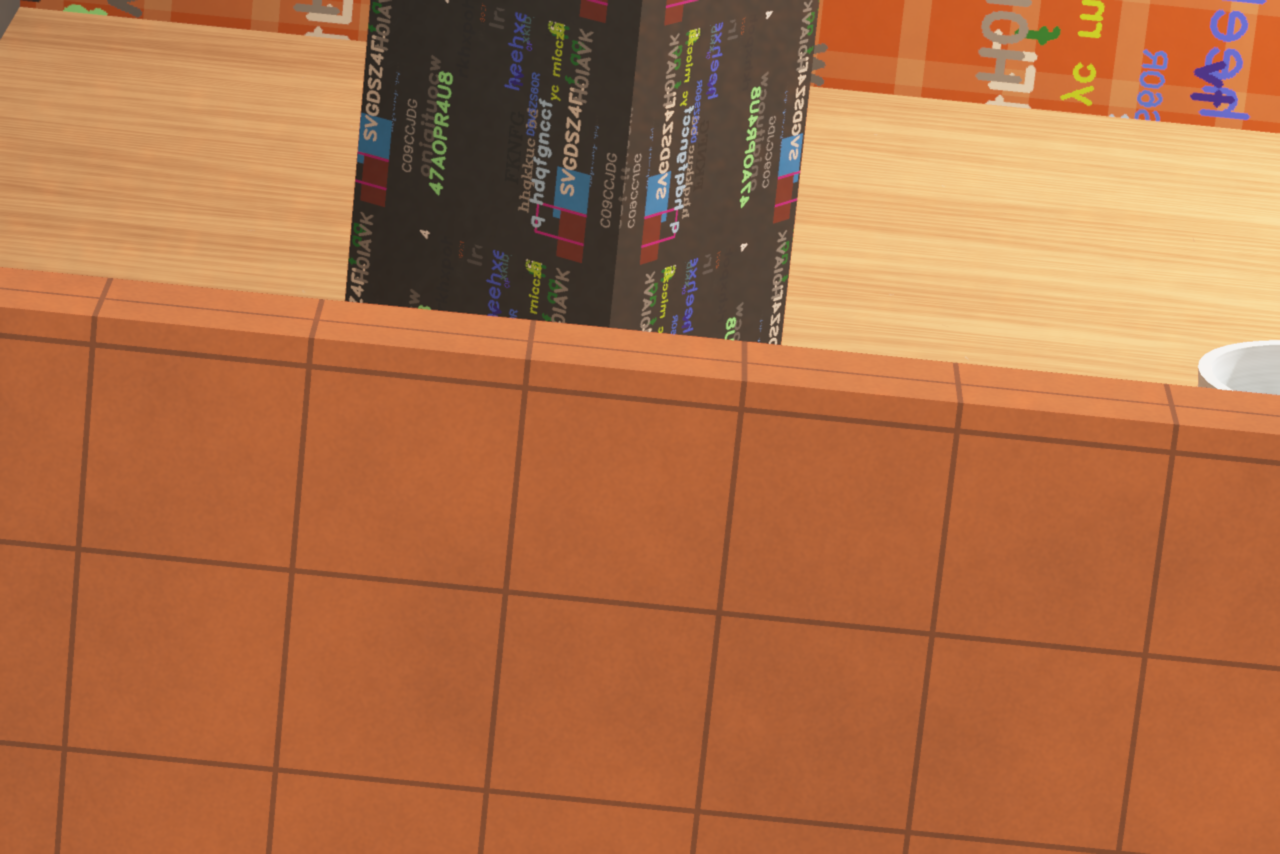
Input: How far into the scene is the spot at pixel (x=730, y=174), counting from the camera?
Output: 45.4 in
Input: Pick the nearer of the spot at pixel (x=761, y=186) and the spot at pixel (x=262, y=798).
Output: the spot at pixel (x=262, y=798)
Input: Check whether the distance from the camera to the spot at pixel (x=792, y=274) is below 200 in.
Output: yep
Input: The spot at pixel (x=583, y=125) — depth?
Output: 44.2 in
